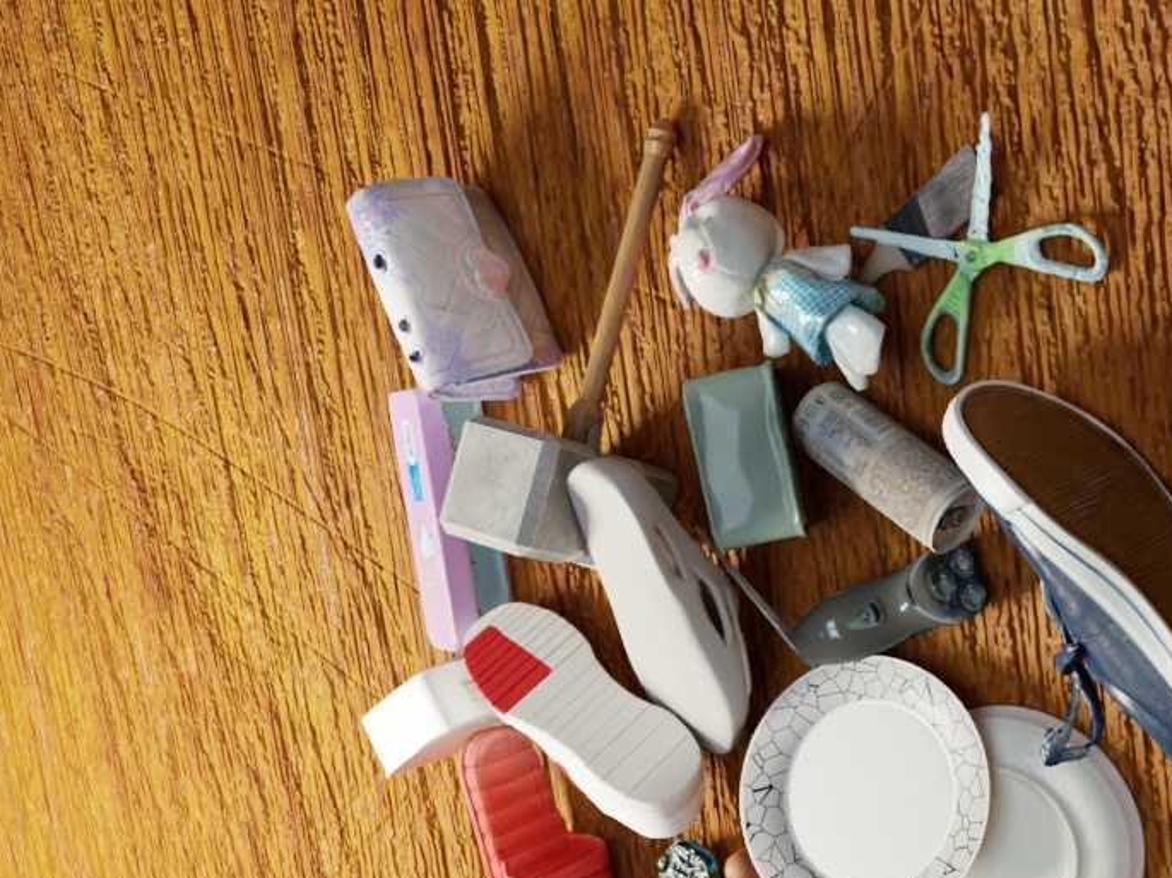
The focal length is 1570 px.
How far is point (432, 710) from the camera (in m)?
1.226
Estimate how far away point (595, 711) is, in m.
1.164
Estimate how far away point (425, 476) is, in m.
1.232
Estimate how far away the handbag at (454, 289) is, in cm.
116.0
